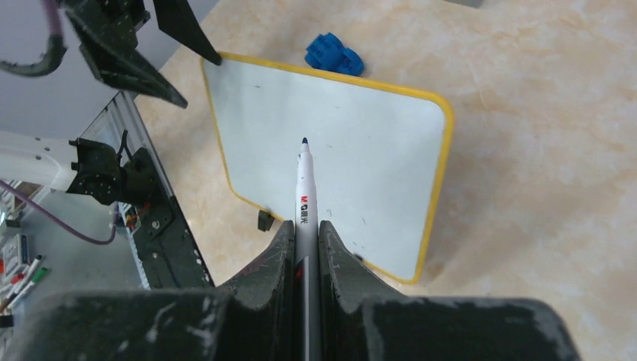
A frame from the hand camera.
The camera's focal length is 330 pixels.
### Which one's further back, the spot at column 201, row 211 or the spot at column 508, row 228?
spot at column 201, row 211

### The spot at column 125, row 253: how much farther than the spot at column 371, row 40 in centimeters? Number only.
12.5

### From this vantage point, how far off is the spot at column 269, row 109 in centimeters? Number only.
33.4

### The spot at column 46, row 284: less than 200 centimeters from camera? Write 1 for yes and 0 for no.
1

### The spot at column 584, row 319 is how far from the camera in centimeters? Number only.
30.2

